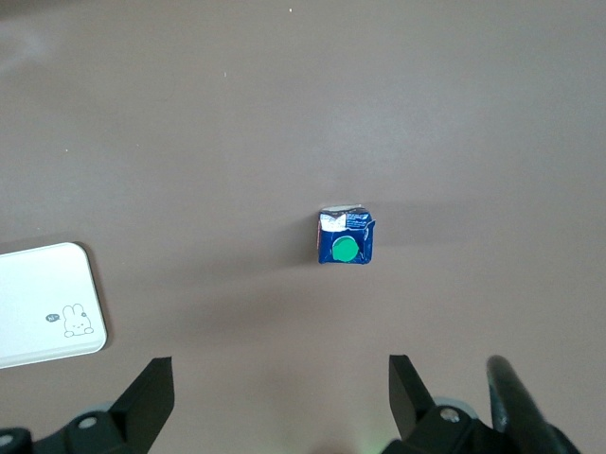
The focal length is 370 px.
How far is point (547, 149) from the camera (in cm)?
63.4
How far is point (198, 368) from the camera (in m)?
0.714
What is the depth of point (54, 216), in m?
0.687
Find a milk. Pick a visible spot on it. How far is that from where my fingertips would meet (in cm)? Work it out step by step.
Where the fingertips would meet: pixel (281, 361), depth ≈ 16.4 cm
Milk: pixel (346, 238), depth ≈ 46.5 cm
Ahead = object depth - fingertip depth = 46.5 - 16.4 = 30.1 cm
Right of the fingertips ≈ 6.2 cm
Down from the fingertips ≈ -4.7 cm
Straight-line distance = sqrt(ahead^2 + right^2 + down^2) = sqrt(30.1^2 + 6.2^2 + (-4.7)^2) = 31.1 cm
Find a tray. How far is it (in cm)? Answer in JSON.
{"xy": [43, 304], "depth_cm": 70.1}
